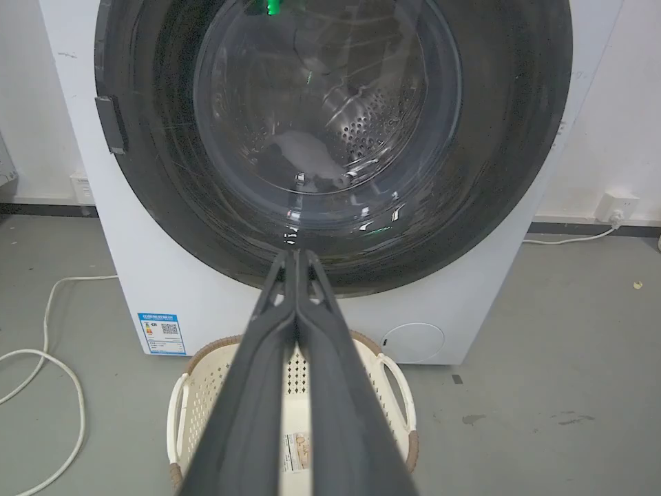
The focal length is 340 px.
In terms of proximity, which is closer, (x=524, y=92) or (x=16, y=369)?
(x=524, y=92)

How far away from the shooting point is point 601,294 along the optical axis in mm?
928

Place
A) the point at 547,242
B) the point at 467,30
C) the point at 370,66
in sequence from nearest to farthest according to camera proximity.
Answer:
1. the point at 467,30
2. the point at 370,66
3. the point at 547,242

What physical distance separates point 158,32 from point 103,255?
0.79 m

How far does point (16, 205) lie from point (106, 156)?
1.00 m

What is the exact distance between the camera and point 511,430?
1.984 feet

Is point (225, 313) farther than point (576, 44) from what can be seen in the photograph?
Yes

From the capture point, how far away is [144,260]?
0.49 meters

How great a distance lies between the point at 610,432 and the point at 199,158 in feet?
2.69

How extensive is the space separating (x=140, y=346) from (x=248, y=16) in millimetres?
634

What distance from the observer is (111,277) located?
819 mm

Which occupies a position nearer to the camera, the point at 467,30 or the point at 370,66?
the point at 467,30

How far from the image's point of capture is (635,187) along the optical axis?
3.587 ft

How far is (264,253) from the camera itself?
0.45 m

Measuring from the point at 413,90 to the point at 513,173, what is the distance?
152 mm

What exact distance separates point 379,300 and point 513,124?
1.023ft

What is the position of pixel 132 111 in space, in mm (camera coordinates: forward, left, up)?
(346, 218, 150)

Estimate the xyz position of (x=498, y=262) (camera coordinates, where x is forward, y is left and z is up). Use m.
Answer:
(0.523, -0.251, -0.023)

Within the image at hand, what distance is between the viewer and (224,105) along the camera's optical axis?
39.6 centimetres

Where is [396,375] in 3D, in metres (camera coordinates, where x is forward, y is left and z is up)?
(0.472, -0.089, -0.176)

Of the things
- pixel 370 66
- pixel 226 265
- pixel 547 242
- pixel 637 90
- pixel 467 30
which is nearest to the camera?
pixel 467 30

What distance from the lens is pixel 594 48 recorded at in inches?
14.27

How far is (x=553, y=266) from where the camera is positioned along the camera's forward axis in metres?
1.01
